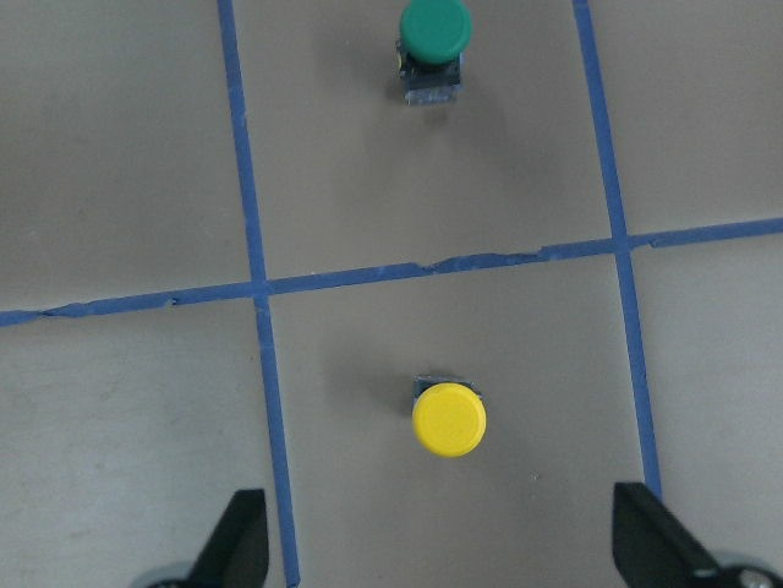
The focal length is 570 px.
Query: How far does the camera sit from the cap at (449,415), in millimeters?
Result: The depth is 297 mm.
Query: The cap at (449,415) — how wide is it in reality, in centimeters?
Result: Somewhere near 3.8 cm.
